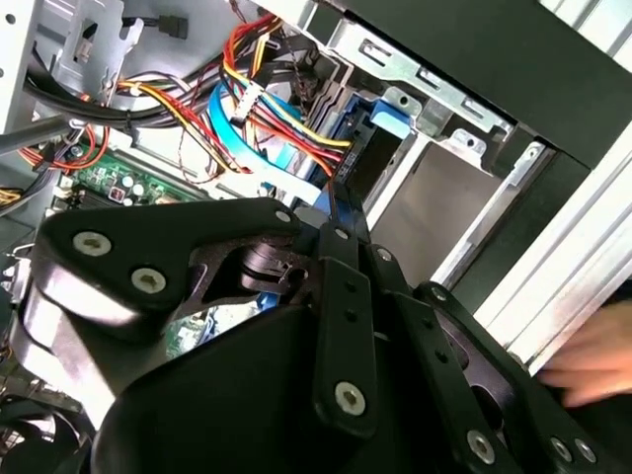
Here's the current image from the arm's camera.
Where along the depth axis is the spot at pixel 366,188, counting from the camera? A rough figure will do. 18cm
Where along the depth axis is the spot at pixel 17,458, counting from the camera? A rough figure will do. 30cm
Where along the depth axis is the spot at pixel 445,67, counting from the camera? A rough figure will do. 15cm
